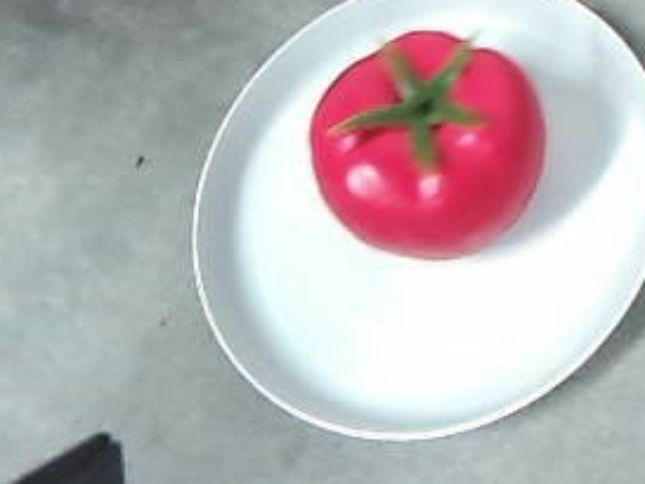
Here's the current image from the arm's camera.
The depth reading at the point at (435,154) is 34.8 cm.
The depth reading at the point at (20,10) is 53.7 cm.
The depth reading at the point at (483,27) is 41.7 cm.
